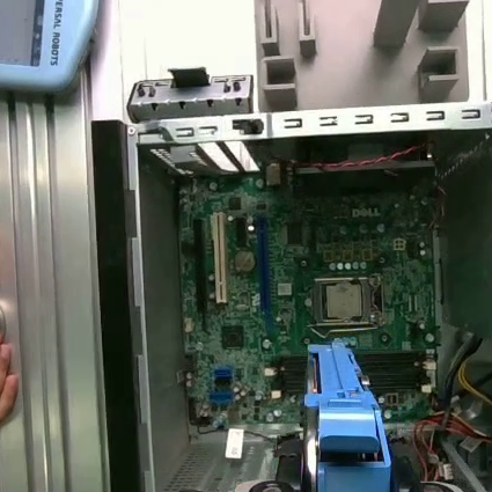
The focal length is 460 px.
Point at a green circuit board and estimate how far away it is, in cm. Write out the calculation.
Position in the image: (289, 271)
Edges: (183, 301), (434, 295)
Size in the image = √((434 − 183)² + (301 − 295)²) = 251 px
Physical size ≈ 24.3 cm
Distance = focal length × physical size ÷ size in the image = 460 × 24.3 ÷ 251 = 44.5 cm
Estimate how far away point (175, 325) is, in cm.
43.2
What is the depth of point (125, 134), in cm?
29.3
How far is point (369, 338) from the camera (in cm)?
44.2
